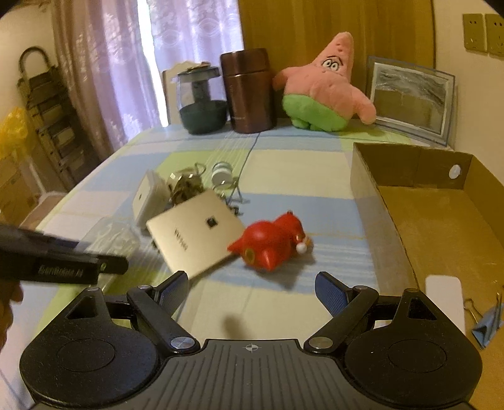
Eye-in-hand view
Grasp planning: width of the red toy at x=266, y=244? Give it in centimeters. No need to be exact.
4 centimeters
